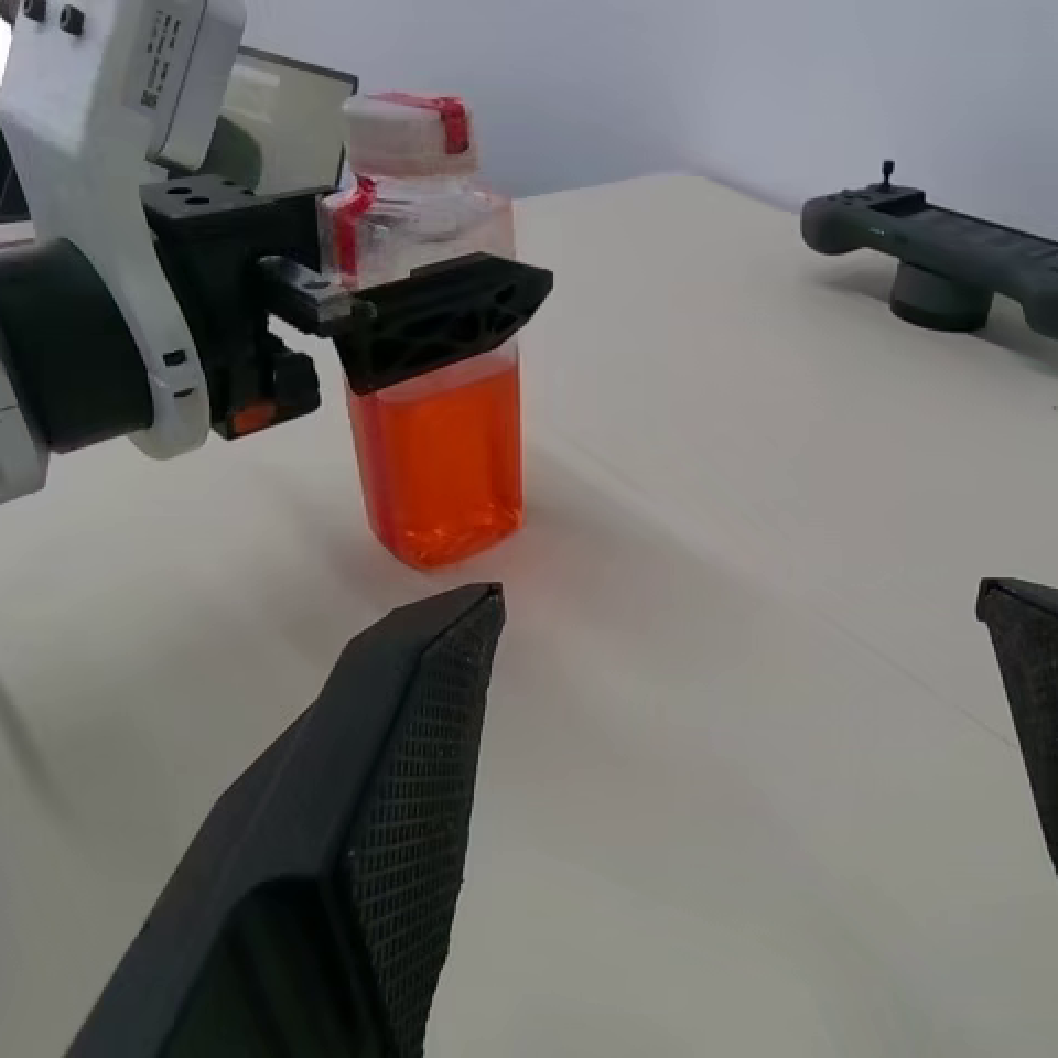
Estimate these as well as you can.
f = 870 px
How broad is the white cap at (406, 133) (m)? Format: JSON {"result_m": 0.023}
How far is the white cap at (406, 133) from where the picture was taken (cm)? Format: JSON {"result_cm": 23.5}
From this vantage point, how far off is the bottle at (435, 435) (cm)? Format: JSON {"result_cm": 29.3}
